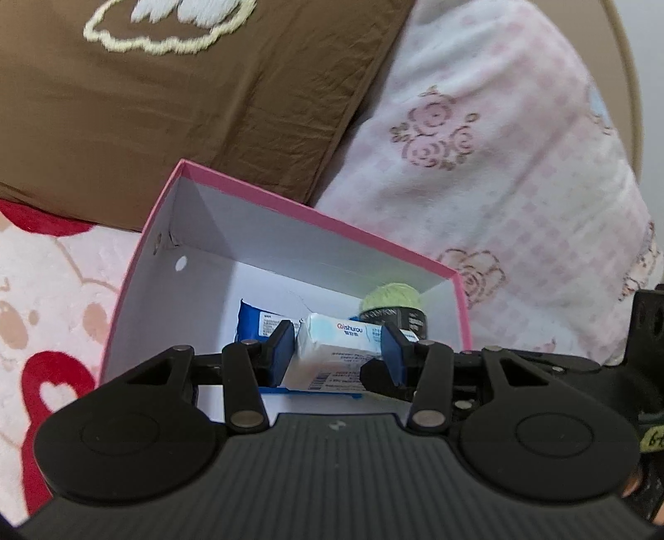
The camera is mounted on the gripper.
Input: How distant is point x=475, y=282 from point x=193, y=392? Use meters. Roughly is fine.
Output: Best guess: 0.32 meters.
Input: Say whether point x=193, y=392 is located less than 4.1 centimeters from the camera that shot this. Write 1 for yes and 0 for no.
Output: 0
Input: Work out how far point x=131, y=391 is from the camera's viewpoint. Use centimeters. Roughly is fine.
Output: Approximately 6 centimeters.
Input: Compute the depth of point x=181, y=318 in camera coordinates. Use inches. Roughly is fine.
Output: It's roughly 9 inches from the lens.
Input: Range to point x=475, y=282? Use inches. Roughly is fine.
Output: About 13 inches.
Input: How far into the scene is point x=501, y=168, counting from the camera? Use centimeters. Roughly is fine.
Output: It's about 25 centimeters away.
